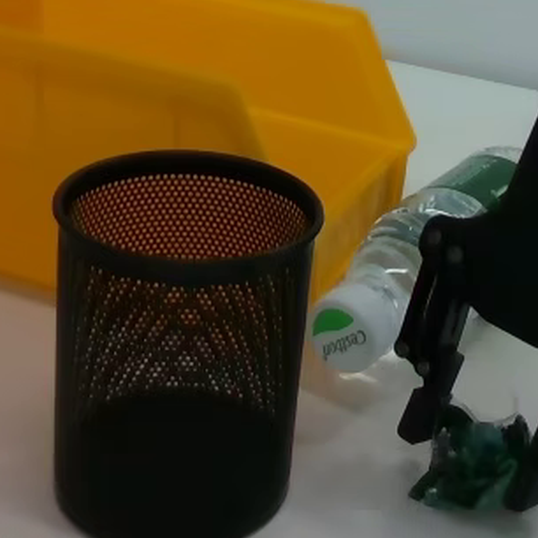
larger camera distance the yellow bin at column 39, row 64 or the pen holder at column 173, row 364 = yellow bin
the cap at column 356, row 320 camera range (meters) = 0.401
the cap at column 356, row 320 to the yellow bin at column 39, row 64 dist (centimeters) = 16.1
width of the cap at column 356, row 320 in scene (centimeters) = 3.6
